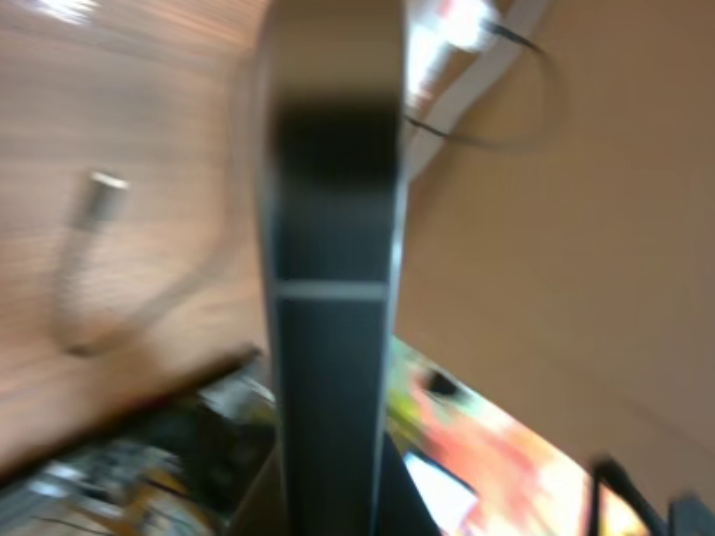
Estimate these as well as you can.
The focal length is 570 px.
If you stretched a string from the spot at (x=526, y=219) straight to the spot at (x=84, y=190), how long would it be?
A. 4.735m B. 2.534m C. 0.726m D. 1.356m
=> C
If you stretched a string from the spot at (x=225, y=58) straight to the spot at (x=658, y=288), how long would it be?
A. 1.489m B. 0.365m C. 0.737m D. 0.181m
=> C
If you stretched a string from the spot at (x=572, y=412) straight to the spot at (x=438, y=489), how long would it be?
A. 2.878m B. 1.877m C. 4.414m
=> B
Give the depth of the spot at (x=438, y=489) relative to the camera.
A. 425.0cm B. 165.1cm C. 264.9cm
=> C
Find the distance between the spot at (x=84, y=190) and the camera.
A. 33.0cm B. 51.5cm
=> A
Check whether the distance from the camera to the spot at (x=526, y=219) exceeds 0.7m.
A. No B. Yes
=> B
